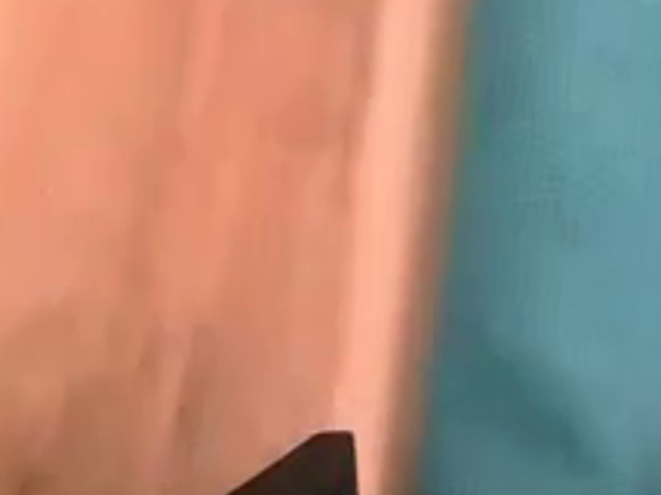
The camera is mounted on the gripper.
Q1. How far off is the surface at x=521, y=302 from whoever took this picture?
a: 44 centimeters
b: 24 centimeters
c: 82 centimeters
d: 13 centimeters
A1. d

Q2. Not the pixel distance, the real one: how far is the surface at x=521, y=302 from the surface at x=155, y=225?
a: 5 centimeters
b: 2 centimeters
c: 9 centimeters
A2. a

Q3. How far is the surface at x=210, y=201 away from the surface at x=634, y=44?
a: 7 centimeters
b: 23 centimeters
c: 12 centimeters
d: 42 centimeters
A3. a

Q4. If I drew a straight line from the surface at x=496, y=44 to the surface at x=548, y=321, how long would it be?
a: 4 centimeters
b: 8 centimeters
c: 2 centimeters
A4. a

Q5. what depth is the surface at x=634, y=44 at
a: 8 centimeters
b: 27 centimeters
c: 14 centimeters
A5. c

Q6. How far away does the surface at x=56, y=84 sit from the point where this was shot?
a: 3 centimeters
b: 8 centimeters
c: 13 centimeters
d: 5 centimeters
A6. c

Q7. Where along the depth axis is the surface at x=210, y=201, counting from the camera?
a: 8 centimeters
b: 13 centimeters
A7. b

